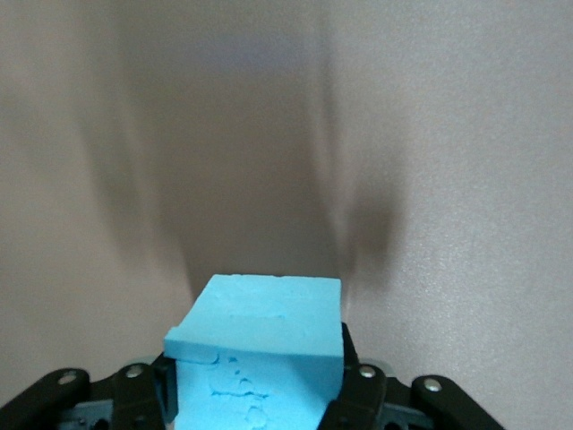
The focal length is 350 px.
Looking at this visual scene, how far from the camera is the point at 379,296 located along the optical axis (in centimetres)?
16.0

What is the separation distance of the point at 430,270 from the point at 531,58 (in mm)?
88

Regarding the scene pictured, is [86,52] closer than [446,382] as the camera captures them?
No

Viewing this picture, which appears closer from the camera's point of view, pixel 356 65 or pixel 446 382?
pixel 446 382

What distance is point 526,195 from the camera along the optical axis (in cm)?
13.6

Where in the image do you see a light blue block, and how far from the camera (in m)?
(260,358), 0.111 m

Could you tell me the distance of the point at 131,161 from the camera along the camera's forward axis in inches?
6.48

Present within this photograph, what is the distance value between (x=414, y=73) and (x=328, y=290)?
0.094 meters

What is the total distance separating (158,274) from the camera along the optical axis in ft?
0.590

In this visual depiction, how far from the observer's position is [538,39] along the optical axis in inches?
4.77

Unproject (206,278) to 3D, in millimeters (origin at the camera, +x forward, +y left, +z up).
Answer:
(175, 42, -30)

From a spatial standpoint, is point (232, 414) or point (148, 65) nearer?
point (232, 414)

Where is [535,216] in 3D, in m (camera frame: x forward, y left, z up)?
(0.137, -0.098, 0.001)

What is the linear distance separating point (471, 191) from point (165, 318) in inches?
6.38

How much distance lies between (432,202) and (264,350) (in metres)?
0.089

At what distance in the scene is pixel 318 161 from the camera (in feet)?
0.486

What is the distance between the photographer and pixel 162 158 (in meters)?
0.161

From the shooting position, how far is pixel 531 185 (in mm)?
135
